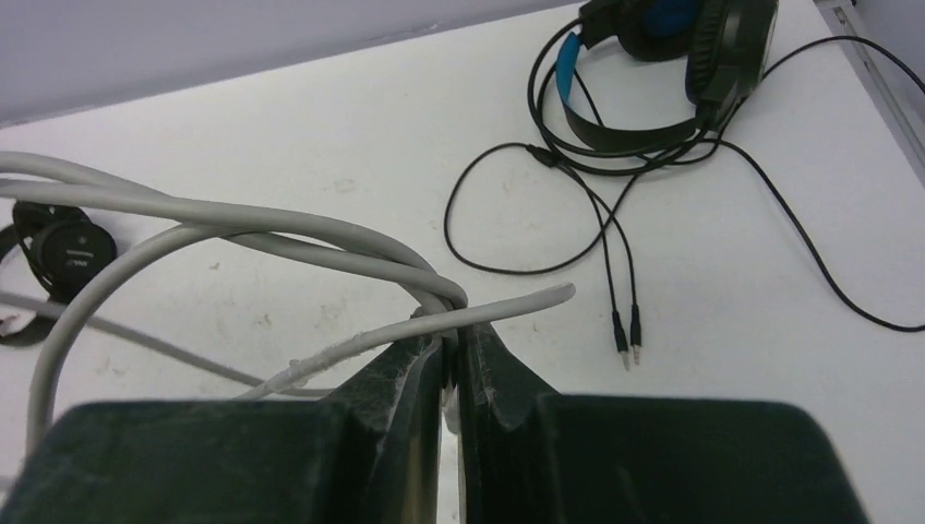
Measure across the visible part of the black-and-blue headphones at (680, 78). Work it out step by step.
Real size ≈ 17.6 cm
Endpoints: (555, 78), (760, 78)
Apparent size = 760 − 555 = 205 px
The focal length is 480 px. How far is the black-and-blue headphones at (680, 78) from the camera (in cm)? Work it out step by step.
Depth = focal length × real size / apparent size = 480 × 17.6 / 205 = 41.2 cm
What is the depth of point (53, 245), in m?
0.477
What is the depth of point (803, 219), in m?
0.389
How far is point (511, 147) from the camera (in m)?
0.483
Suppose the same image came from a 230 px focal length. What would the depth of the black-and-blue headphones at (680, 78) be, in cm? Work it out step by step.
Depth = focal length × real size / apparent size = 230 × 17.6 / 205 = 19.7 cm
